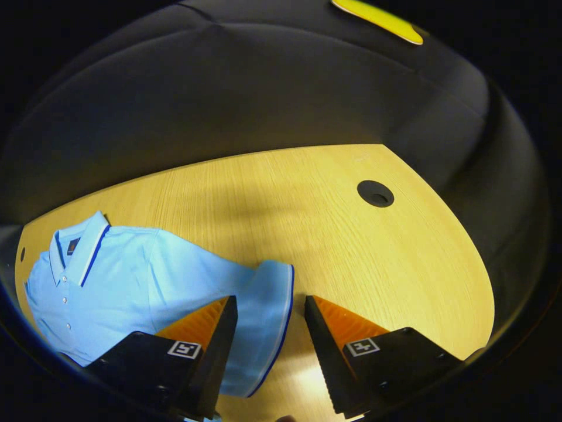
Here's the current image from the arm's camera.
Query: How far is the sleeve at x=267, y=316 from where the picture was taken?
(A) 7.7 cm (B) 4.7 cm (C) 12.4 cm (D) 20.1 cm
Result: C
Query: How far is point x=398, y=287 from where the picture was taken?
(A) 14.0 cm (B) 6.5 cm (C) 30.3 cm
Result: A
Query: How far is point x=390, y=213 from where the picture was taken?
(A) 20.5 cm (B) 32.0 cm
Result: A
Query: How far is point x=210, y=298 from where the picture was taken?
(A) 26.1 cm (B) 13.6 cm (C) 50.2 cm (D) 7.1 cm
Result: B
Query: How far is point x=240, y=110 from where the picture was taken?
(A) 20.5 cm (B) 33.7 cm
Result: A
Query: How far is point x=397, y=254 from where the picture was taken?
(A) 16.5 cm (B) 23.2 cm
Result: A
